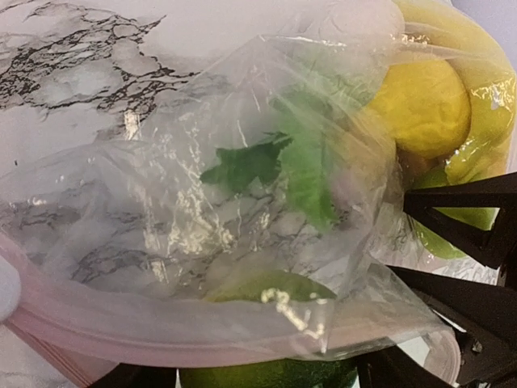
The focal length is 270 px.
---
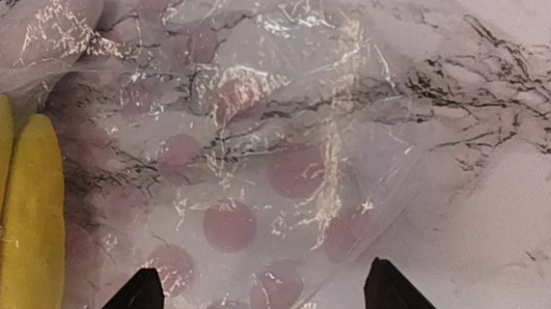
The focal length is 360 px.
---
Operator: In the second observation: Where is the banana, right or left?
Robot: Left
